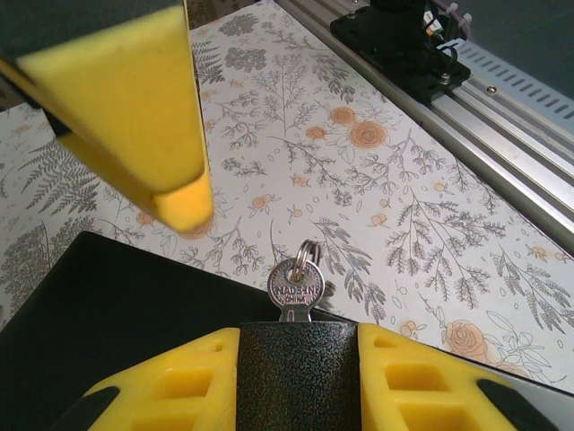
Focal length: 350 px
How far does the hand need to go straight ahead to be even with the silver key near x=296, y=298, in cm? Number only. 0.8
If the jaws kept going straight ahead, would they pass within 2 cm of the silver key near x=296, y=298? Yes.
